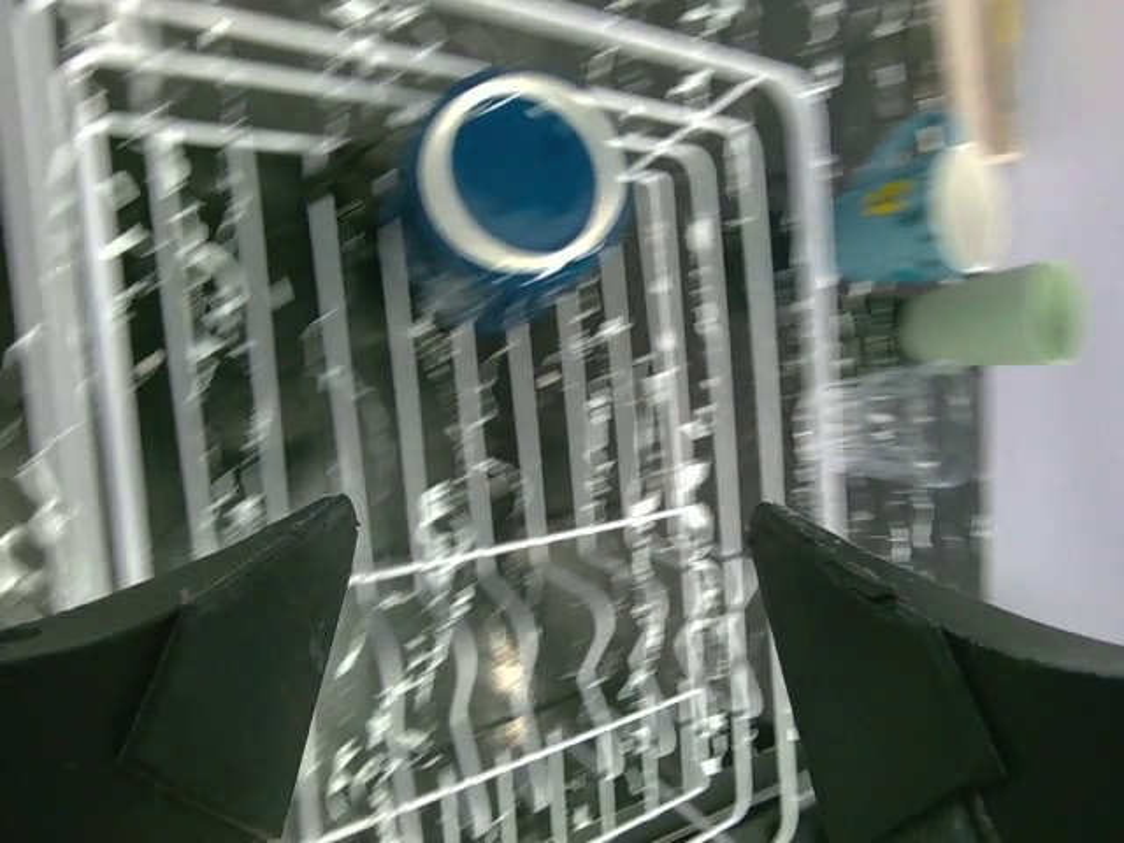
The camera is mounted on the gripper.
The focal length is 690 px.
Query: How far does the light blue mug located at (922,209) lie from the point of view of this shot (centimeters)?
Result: 41.4 centimeters
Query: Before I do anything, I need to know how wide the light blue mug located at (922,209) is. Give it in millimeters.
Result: 107 millimeters
